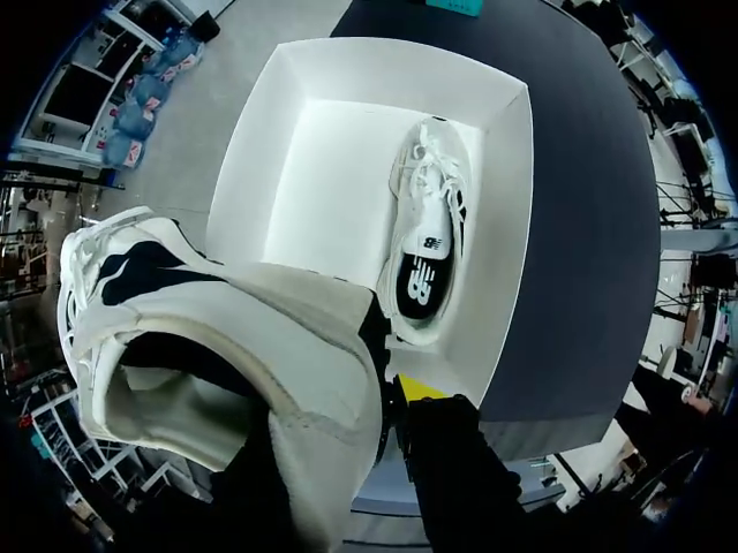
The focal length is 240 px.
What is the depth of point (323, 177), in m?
0.327
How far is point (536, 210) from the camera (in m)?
0.316
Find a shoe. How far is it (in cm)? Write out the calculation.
Pixel: (429, 177)
Endpoints: (394, 227), (462, 235)
Apparent size = sqrt((462 - 394)^2 + (235 - 227)^2) = 68 px
Actual size: about 7.4 cm
Depth = focal length * actual size / apparent size = 240 * 7.4 / 68 = 26.1 cm
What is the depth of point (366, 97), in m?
0.294
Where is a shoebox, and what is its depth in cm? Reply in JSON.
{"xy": [303, 201], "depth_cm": 33.1}
